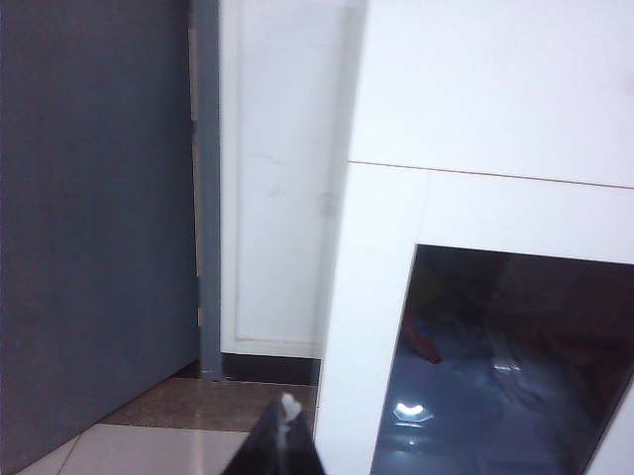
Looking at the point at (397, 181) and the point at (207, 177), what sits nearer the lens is the point at (397, 181).
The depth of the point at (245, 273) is one hundred eighteen centimetres.
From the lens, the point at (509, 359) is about forty-seven centimetres away.
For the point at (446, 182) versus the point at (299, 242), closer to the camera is the point at (446, 182).
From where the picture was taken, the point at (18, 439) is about ninety-eight centimetres away.
